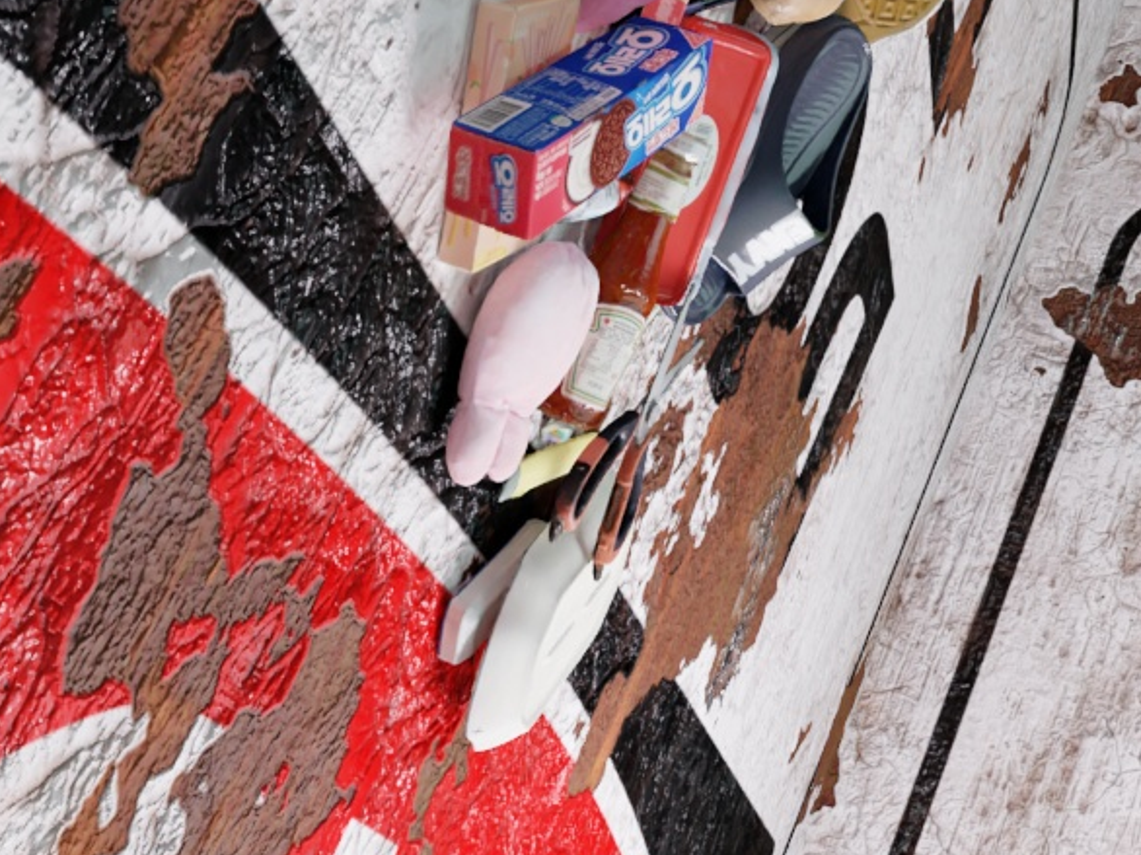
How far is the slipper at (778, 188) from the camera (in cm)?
134.6
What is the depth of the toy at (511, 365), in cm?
109.8
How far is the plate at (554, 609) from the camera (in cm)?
128.9
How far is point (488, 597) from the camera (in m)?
1.21
